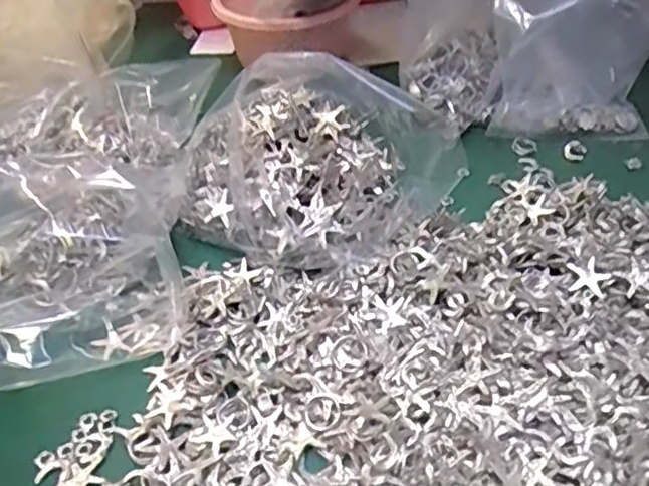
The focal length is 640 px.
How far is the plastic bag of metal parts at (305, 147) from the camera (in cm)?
46.2
